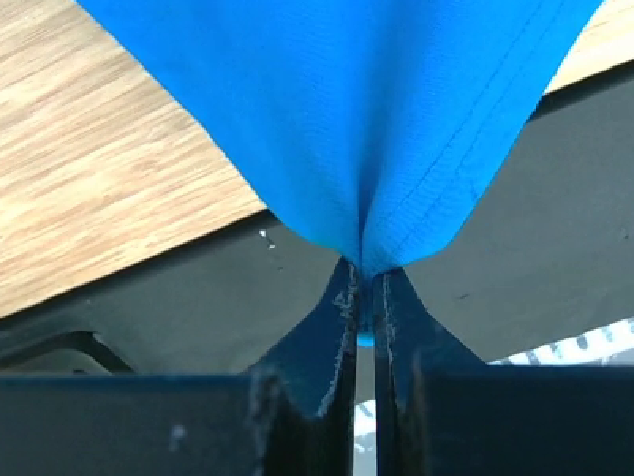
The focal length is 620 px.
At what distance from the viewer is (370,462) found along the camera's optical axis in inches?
11.70

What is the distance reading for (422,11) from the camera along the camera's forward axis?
152mm

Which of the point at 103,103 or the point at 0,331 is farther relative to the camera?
the point at 0,331

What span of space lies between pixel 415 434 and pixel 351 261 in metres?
0.10

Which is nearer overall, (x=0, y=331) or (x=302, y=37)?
(x=302, y=37)

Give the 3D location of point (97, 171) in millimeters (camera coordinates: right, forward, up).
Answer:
(-69, 205, 21)

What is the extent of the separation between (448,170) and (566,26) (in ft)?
0.20

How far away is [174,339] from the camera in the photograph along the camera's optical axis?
0.25m

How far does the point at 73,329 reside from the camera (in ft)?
0.82

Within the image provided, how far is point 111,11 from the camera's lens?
163 mm

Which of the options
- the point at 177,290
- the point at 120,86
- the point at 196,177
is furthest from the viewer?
the point at 177,290

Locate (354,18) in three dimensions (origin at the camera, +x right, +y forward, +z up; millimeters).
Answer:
(10, 155, 56)

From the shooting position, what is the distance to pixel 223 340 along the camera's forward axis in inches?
9.96

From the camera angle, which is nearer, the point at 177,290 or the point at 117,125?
the point at 117,125

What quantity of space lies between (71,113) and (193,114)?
43mm

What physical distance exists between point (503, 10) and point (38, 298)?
0.634ft

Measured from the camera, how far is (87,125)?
0.19 meters

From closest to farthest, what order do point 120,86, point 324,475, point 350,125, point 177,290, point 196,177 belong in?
point 324,475 < point 350,125 < point 120,86 < point 196,177 < point 177,290

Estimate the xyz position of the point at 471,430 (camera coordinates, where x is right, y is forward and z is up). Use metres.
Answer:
(0.008, 0.034, -0.010)

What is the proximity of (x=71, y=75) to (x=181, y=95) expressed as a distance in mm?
36

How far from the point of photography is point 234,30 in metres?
0.16

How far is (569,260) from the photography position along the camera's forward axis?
220 mm

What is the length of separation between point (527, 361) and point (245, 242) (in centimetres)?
12.9
